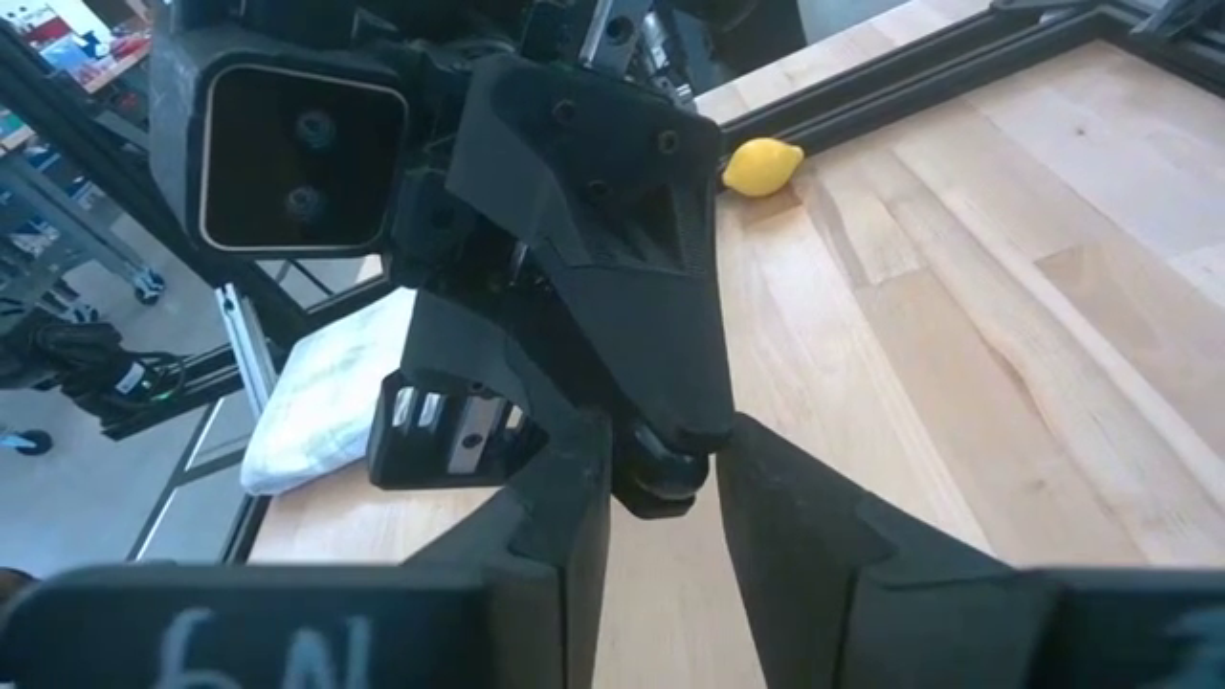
Q1. Tell me if the yellow lemon would slide into a 20 millimetres opening without touching the sides. (Y/N)
A1. N.

Q2. I'd like the distance from the camera to the yellow lemon. Answer in millimetres.
A2. About 463 millimetres.

